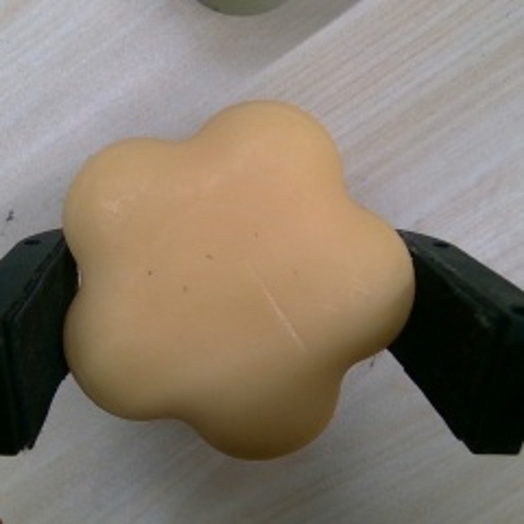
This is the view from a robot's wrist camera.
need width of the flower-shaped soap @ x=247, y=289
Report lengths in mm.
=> 57
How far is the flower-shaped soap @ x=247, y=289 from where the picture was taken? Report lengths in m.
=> 0.078
